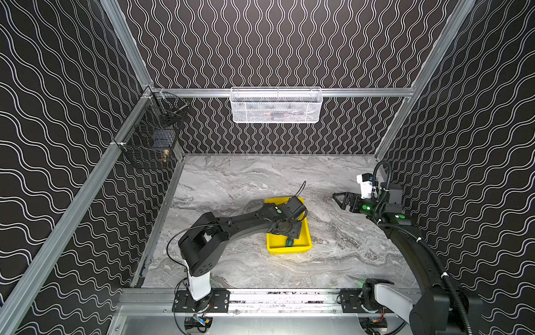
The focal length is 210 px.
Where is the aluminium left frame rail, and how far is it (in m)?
(61, 224), 0.530 m
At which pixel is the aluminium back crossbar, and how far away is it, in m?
(155, 91), 0.929 m
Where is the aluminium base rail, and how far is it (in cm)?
(132, 302), 77.2 cm
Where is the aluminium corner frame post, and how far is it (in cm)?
(408, 104), 97.6 cm
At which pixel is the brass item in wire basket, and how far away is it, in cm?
(164, 155), 83.6 cm
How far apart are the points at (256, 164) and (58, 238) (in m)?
0.849
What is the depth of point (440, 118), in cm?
81.5
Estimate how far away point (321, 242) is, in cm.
90.2
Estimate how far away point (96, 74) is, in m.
0.655
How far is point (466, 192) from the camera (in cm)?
69.4
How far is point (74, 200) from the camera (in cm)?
57.4
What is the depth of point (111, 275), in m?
0.721
